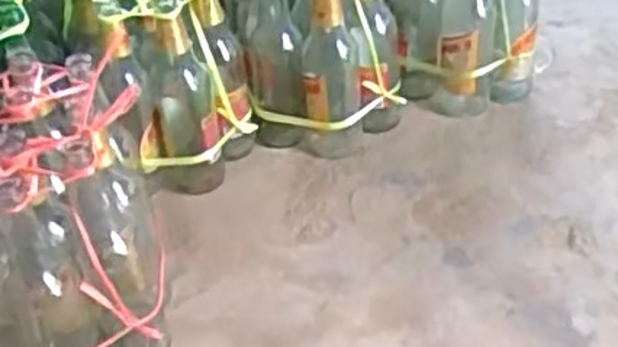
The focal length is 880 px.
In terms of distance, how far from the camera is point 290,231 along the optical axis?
1.050 m

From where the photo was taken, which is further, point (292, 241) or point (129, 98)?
point (292, 241)

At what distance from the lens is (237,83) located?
1.075 meters

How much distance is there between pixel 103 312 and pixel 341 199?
0.373m

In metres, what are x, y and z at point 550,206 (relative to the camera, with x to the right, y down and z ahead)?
(0.294, 0.040, 1.079)

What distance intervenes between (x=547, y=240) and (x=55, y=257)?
1.835 ft

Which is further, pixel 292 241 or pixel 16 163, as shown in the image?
pixel 292 241

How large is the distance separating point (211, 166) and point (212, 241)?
0.106 metres

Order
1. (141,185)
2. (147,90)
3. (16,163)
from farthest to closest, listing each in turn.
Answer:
(147,90) → (141,185) → (16,163)

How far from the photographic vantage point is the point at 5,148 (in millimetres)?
766

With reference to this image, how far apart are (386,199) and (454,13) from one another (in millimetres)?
258

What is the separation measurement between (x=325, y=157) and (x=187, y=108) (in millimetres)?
205

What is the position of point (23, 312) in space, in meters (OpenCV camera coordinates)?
(-0.269, 0.131, 0.833)

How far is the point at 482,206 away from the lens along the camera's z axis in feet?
3.565

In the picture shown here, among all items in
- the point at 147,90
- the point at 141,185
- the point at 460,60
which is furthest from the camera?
the point at 460,60

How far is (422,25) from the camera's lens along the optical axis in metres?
1.188

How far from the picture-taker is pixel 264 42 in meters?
1.092

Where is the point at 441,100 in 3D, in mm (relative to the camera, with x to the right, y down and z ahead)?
(187, -103, 1243)

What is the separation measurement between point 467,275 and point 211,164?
1.103ft

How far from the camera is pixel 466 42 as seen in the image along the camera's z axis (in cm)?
111.3

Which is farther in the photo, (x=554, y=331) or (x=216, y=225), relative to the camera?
(x=216, y=225)

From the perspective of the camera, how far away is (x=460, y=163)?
112.4 centimetres

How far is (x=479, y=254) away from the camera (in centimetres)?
100.9
